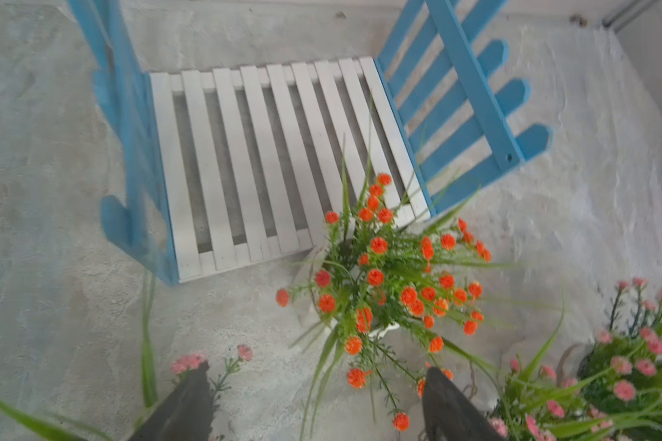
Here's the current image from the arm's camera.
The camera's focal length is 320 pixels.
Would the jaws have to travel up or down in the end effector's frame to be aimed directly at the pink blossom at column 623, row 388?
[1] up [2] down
[2] down

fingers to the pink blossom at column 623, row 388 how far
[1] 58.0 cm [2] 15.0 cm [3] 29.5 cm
[3] 29.5 cm

